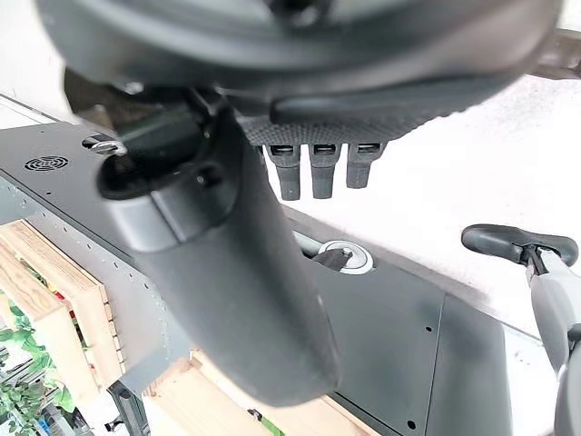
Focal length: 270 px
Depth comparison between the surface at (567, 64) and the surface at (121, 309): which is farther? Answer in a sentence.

I'd go with the surface at (121, 309).

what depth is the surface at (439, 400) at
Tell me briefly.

16.3 in, roughly.

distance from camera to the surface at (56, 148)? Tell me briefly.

Maybe 37.9 in.

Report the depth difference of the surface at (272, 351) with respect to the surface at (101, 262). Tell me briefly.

Just about -20.7 in.

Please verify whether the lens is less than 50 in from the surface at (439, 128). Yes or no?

yes

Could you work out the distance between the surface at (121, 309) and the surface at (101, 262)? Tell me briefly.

About 4.9 in.

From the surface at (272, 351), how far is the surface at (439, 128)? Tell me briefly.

Estimated: 22.1 in.

